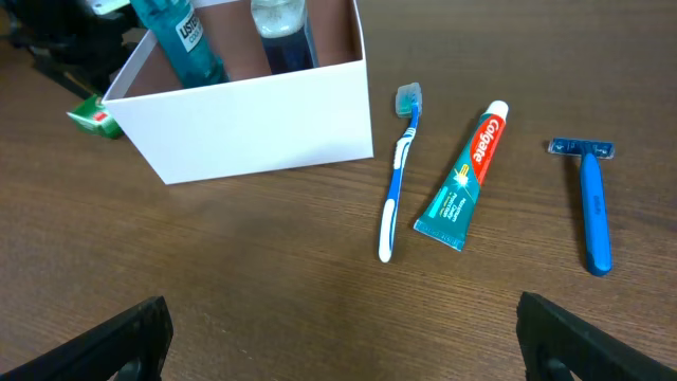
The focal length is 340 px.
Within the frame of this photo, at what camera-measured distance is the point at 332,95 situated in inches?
9.64

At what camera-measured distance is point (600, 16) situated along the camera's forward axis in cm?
39.7

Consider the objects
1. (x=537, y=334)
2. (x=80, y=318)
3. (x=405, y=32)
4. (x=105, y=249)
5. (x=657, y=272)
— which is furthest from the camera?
(x=405, y=32)

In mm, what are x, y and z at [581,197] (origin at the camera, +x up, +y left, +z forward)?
(-6, -169, 234)

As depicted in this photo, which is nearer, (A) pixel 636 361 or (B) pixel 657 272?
(A) pixel 636 361

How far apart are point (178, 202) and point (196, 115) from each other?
87mm

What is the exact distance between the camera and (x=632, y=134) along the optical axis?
274mm

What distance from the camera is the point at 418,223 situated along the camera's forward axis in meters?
0.24

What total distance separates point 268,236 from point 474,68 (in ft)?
0.91

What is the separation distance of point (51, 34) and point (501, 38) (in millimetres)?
454

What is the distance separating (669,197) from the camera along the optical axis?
0.23 metres

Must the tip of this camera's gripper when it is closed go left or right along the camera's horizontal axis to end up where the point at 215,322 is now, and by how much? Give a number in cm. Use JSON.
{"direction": "left", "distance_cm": 7.9}

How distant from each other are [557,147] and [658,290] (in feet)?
0.38

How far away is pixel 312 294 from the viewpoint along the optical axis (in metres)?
0.23

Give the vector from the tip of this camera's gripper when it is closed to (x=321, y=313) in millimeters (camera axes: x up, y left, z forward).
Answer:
(-44, 9, 123)

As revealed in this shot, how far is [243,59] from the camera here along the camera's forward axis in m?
0.41

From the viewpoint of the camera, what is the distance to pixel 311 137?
275mm

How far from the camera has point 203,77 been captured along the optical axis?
0.34 meters

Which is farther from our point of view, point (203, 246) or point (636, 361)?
point (203, 246)

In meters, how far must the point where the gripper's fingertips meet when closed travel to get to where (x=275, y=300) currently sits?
0.14

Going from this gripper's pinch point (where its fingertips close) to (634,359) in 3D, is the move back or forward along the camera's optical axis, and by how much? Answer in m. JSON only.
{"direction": "back", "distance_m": 0.033}

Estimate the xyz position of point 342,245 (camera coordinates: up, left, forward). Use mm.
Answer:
(-40, -5, 248)

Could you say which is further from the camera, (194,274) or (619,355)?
(194,274)

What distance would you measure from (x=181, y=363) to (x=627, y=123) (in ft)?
1.26

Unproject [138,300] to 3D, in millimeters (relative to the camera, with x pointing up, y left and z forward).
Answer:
(-79, 141, 243)

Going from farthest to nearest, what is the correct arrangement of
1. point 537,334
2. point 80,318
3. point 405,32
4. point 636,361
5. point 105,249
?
point 405,32, point 105,249, point 80,318, point 537,334, point 636,361

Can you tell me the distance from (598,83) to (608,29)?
109mm
